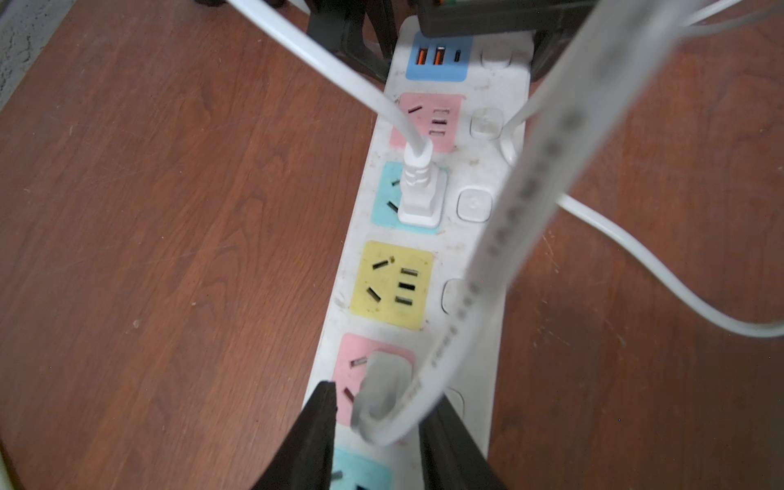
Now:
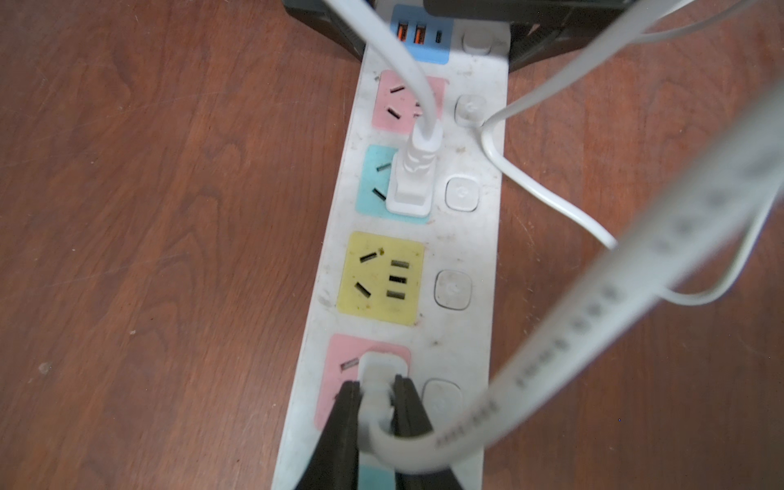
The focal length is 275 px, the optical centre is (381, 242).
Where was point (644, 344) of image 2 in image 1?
[686, 378]
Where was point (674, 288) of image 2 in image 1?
[735, 317]
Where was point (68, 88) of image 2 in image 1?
[171, 116]
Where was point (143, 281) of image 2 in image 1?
[205, 265]
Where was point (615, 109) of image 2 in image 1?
[668, 109]
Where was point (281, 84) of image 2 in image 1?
[321, 104]
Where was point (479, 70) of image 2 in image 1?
[497, 82]
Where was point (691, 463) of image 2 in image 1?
out of view
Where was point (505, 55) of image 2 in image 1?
[526, 65]
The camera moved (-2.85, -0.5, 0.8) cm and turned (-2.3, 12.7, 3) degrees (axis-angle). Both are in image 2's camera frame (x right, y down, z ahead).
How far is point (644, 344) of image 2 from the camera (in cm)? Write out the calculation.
Same point in image 1: (686, 378)
Lens distortion: small, but non-square pixels can throw off triangulation
Depth by eye ≈ 14.0 cm
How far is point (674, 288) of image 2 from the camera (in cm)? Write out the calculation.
Same point in image 1: (735, 317)
Lens distortion: small
Without the rotation = (735, 317) rotated by (2.3, -12.7, -3) degrees = (608, 278)
Disparity in x = 608 - 674 = -66 px
Pixels from centre = 608 - 381 = 227 px
Depth = (focal length · move right - pixels from centre · move ahead) / disparity = (275 · (-2.85) - 227 · 0.8) / (-66) = (-783.75 - 181.6) / (-66) = -965.35 / (-66) = 14.6 cm
